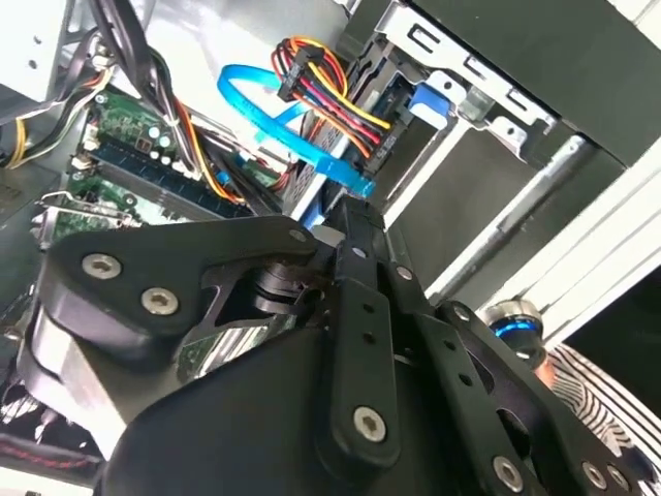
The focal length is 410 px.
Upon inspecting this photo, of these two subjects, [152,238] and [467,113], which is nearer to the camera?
[152,238]

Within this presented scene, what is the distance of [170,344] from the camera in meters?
0.068

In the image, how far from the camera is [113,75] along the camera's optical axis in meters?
0.299

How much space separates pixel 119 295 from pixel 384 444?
4.9cm

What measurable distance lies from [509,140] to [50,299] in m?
0.179

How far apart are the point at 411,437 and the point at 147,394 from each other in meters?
0.046

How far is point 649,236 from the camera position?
400 millimetres

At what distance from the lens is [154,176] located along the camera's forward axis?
0.315 meters

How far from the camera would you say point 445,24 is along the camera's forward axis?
13.9 centimetres

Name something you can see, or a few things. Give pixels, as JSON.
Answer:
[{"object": "blue data cable", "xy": [280, 118]}]

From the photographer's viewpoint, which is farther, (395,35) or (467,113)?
(467,113)

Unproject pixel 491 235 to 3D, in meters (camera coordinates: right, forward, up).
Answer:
(0.078, 0.196, 0.005)

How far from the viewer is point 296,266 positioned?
108 mm

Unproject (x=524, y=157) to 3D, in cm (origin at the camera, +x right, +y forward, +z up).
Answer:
(8.6, 18.0, 3.9)

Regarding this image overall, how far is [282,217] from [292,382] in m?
0.054

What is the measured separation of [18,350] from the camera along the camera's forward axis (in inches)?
13.93

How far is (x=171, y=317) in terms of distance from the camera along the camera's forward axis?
69mm

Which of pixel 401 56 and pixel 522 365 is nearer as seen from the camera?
pixel 522 365
